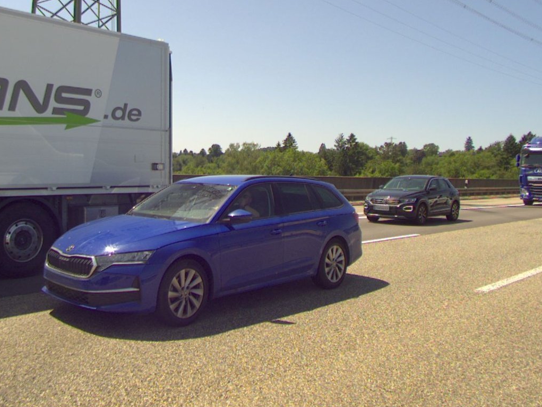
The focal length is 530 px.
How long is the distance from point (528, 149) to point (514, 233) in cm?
1991

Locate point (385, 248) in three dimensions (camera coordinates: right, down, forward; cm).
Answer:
(225, 87, 1143)

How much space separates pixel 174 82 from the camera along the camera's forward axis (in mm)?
8894

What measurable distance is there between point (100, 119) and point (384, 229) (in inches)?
379

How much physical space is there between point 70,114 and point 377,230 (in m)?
9.84

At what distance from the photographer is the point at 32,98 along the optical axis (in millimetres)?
6882

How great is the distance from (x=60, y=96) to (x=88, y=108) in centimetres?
49

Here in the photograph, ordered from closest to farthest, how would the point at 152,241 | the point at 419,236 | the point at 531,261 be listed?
the point at 152,241
the point at 531,261
the point at 419,236

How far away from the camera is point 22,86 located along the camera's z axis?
6764 millimetres

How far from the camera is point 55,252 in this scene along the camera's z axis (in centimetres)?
532

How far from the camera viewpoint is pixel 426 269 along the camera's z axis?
29.4ft

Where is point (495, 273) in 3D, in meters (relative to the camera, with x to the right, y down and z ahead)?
(3.30, 1.00, 8.81)

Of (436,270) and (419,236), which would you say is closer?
(436,270)

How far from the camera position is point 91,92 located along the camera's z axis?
7.69 metres

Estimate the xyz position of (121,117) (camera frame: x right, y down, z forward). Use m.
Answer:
(-2.38, -1.32, 8.12)

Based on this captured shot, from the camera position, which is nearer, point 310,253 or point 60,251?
point 60,251

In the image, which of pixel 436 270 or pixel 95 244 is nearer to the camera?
pixel 95 244

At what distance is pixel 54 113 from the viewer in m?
7.16

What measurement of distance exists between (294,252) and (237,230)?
102 cm

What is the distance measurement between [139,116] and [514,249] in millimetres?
8123

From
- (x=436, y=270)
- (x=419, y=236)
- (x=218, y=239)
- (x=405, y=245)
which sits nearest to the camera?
(x=218, y=239)

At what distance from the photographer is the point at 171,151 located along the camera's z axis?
8.91 m

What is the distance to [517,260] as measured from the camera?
10398 millimetres
